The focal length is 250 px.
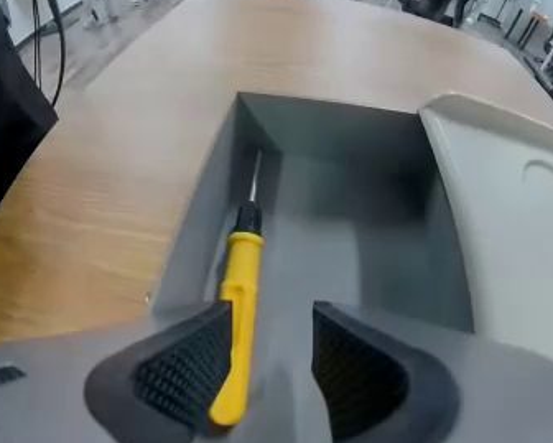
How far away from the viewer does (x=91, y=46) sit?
1491 millimetres

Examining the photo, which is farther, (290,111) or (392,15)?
(392,15)

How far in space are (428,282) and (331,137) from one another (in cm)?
11.3

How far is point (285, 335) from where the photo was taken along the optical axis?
0.13m

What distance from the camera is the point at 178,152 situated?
18.9 cm

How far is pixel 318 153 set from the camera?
0.568ft

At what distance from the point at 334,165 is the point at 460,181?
0.09 metres

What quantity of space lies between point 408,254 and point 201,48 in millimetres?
327

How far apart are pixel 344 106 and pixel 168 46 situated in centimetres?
27.9

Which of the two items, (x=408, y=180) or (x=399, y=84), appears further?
(x=399, y=84)

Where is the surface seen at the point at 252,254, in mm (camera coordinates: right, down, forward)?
(-13, 18, 133)

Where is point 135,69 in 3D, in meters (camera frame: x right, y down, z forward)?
(-0.171, -0.177, 0.238)

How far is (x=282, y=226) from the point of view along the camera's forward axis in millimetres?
159

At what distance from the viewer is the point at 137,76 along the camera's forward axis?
23.2 cm

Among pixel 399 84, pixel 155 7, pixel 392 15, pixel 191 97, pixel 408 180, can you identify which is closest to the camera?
pixel 408 180

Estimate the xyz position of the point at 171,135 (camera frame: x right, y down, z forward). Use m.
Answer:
(-0.091, -0.072, 0.196)

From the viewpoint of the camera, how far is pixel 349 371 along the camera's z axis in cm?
8.5

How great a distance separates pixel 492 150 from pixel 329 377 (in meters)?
0.15

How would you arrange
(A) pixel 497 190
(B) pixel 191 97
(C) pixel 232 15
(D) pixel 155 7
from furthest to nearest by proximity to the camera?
1. (D) pixel 155 7
2. (C) pixel 232 15
3. (B) pixel 191 97
4. (A) pixel 497 190

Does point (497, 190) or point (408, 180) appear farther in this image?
point (408, 180)

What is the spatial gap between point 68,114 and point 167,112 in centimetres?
11.7

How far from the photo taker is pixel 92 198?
16.4cm

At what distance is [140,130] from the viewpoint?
197 millimetres
